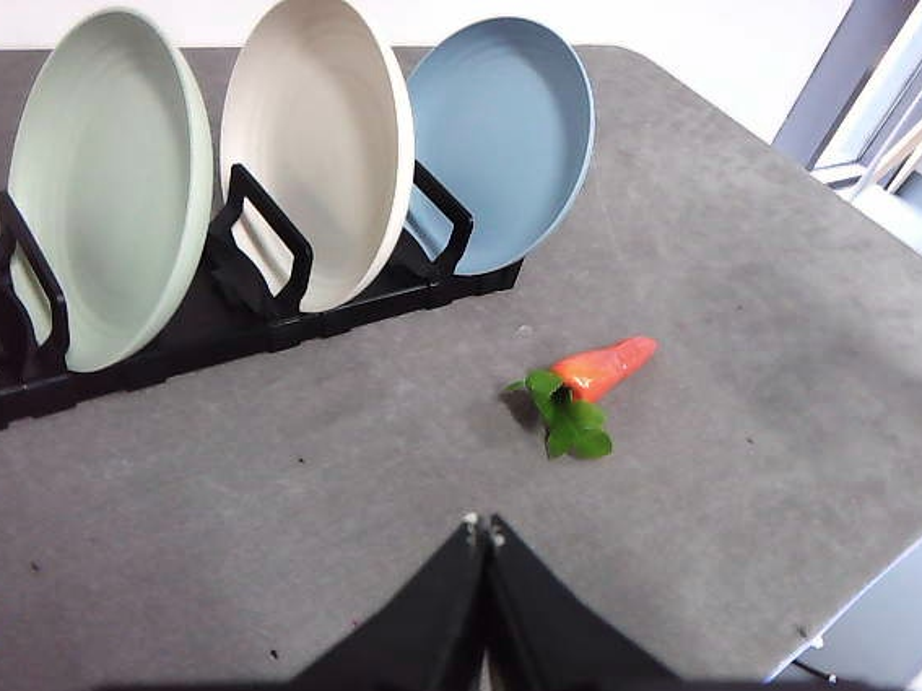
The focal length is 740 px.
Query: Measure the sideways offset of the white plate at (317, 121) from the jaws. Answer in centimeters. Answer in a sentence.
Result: The lateral offset of the white plate at (317, 121) from the gripper fingertips is 11.3 cm left.
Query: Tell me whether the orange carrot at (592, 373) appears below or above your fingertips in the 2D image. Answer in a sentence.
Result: In the 2D image, the orange carrot at (592, 373) is above the fingertips.
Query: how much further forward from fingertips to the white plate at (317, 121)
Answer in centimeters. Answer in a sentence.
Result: Ignoring sideways offset, the white plate at (317, 121) is ahead of the fingertips along the approach axis by 42.5 cm.
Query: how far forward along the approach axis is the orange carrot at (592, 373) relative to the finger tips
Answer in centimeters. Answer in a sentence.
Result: The along-axis distance from the fingertips to the orange carrot at (592, 373) works out to 39.7 cm.
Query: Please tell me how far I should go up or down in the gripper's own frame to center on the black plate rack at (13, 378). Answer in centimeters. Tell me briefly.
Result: It's 6.7 cm down in the gripper's frame.
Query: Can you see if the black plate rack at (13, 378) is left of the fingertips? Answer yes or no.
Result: yes
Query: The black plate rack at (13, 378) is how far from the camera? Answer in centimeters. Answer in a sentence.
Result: Measured from the camera, the black plate rack at (13, 378) is 41.6 cm away.
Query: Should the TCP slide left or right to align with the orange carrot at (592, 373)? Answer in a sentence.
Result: Relative to the gripper, the orange carrot at (592, 373) is on the right.
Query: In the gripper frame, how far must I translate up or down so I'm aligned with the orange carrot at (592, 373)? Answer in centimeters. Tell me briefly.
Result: The gripper should go 10.5 cm down.
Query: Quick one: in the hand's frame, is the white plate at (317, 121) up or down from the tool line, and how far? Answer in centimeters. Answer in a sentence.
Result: In the wrist view, the vertical jog that puts the tool tip in line with the white plate at (317, 121) is 6.8 cm up.
